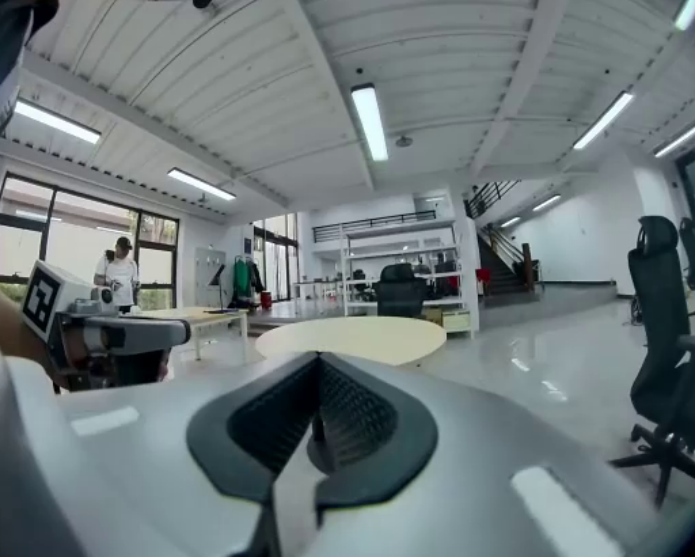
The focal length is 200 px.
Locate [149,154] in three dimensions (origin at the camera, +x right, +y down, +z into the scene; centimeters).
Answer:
(-269.8, -165.4, 171.9)

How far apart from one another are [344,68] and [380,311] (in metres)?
2.308

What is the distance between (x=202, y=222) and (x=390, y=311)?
178.61 inches

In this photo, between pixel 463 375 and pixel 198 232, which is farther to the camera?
pixel 198 232

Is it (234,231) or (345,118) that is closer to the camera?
(345,118)

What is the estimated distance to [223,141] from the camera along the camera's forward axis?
1963 millimetres

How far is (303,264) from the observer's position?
579.3 cm

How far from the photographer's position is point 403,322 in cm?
132.3

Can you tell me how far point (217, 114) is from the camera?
150.6 centimetres

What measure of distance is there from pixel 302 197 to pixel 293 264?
2.627 meters

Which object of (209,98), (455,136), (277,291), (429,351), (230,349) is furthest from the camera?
(277,291)

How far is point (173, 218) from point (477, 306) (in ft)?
20.215

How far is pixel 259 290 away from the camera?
17.968 ft

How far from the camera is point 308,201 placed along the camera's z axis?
4056mm

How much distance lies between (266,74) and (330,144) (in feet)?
4.371

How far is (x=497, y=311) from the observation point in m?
3.328

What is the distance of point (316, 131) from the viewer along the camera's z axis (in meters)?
2.110

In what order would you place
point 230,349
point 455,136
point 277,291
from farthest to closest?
point 277,291
point 230,349
point 455,136

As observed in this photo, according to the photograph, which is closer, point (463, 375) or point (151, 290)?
point (463, 375)

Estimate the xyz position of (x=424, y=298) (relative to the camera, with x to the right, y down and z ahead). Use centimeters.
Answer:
(66.6, 17.7, 175.9)

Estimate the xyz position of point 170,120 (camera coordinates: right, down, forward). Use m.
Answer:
(-1.918, -1.703, 1.334)

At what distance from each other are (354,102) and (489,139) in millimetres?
2209

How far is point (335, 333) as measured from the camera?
45.93 inches
